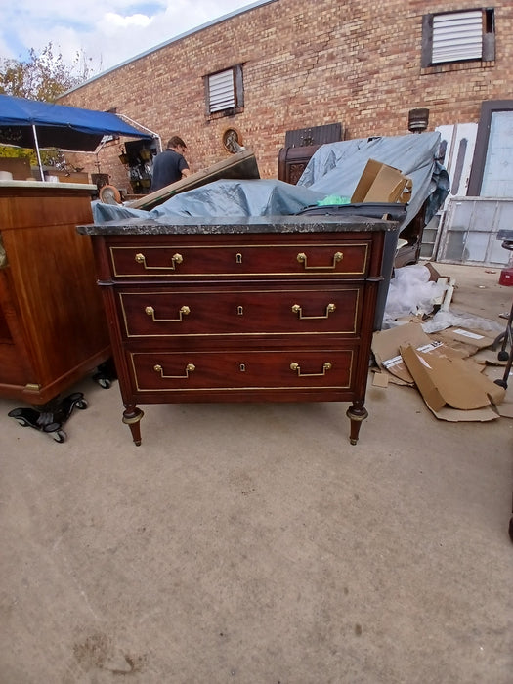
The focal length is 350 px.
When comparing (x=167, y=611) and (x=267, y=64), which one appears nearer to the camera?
(x=167, y=611)

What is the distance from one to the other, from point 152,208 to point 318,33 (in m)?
6.57

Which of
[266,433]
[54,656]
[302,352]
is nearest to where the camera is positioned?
[54,656]

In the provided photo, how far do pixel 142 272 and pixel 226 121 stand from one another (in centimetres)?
819

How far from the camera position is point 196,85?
27.0ft

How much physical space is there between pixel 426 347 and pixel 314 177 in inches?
117

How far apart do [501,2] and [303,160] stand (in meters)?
3.63

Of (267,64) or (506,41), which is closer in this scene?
(506,41)

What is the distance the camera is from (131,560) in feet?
3.92

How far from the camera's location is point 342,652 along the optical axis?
3.10 feet

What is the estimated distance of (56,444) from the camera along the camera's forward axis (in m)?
1.77

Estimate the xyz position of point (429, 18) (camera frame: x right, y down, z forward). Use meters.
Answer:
(2.70, -5.06, 5.44)

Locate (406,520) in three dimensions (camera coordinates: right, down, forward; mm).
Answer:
(566, 675, 1316)

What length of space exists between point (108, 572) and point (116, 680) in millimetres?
314

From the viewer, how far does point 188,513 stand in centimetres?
137

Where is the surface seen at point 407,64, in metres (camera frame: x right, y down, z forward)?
(2.48, -4.56, 5.71)

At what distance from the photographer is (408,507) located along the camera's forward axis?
137 centimetres

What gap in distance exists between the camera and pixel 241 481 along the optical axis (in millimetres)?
1524

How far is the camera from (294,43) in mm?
6629

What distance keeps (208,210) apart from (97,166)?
38.9 feet

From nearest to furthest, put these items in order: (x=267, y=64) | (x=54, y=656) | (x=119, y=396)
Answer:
(x=54, y=656)
(x=119, y=396)
(x=267, y=64)

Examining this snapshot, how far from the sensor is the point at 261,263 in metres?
1.40

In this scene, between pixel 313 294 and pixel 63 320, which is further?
pixel 63 320
